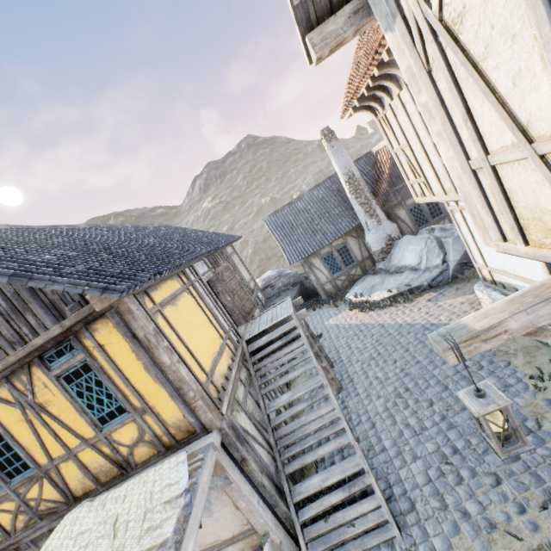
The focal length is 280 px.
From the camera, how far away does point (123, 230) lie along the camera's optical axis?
10133 mm

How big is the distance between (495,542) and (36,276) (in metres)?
7.43

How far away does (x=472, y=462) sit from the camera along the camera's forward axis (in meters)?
5.05

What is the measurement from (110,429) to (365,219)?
43.6 feet

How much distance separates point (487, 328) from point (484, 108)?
179cm

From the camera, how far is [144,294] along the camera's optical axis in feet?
17.1

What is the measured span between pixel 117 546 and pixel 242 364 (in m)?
4.24

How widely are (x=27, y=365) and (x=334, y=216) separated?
14235 mm

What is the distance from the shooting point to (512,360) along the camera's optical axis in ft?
21.0

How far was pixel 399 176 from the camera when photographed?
14.1 meters

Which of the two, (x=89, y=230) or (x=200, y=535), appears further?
(x=89, y=230)

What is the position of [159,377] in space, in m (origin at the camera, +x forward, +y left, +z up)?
(4.82, 2.02, -1.78)

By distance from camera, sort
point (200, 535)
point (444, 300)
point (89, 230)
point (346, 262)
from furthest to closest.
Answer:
point (346, 262) > point (444, 300) > point (89, 230) > point (200, 535)

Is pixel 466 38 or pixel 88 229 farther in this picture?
pixel 88 229

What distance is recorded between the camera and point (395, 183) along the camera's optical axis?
14.2 meters

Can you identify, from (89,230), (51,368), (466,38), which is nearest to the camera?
(466,38)

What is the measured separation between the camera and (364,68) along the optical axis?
5.12 metres

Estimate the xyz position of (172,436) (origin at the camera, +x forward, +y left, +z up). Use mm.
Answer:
(5062, 1891, -2966)

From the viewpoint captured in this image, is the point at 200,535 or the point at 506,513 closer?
the point at 506,513

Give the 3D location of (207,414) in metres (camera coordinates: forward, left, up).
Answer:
(5.04, 1.24, -2.54)

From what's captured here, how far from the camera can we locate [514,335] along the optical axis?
2.23 metres

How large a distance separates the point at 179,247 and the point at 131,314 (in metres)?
3.69

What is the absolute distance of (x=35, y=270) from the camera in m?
3.79
